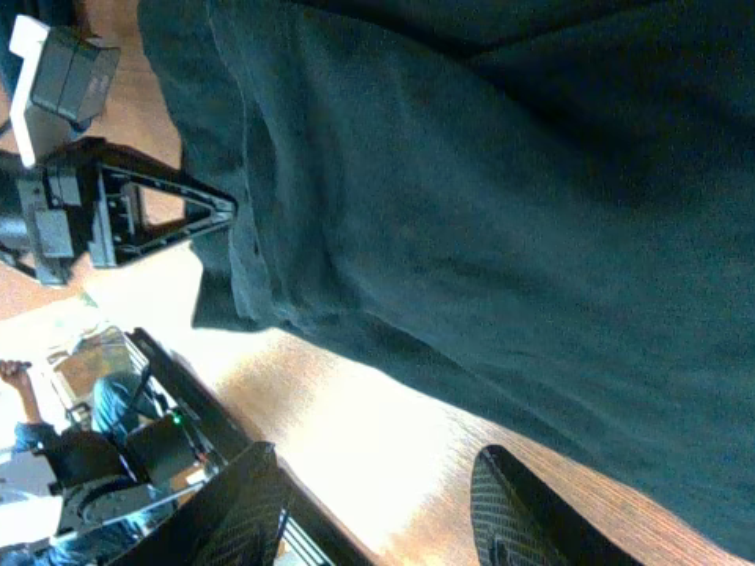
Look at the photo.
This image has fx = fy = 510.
lateral correction for the black cloth at pixel <556, 187>: 2.1in right
gripper-frame up/down to the black cloth at pixel <556, 187>: 1.3in up
remaining fingertip advance to the black cloth at pixel <556, 187>: 3.1in
